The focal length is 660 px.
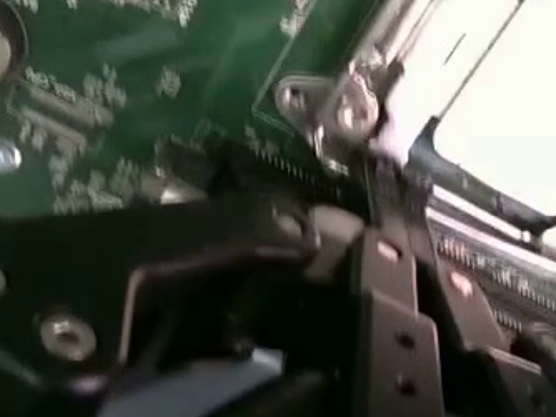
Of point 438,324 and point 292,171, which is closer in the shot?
point 438,324

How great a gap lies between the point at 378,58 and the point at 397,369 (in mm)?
74

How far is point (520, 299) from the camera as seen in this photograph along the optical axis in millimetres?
170

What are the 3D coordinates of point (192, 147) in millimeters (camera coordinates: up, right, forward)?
(14, -19, 155)

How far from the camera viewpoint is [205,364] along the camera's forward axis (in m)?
0.108

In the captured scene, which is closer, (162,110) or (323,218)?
(323,218)

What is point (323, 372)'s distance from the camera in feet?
0.301

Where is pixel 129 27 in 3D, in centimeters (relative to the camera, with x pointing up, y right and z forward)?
(3.8, -3.1, 14.3)

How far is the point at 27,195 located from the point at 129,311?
3.69 inches

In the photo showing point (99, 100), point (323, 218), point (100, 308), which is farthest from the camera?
point (99, 100)

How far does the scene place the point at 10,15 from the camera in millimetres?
143

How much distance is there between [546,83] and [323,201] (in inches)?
2.23

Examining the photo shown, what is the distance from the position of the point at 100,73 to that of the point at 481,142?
0.085m

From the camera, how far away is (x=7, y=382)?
0.069 metres

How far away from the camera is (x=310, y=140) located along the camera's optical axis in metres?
0.151

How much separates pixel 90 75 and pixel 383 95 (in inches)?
2.52

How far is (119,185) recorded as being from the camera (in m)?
0.161

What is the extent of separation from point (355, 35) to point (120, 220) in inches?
2.76

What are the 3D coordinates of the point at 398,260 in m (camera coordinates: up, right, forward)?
(-0.010, 0.022, 0.120)

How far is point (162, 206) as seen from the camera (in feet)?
0.339

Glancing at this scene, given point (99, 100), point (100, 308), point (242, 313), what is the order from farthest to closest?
point (99, 100) > point (242, 313) > point (100, 308)

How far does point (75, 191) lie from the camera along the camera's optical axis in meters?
0.163

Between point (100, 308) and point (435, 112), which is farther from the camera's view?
point (435, 112)
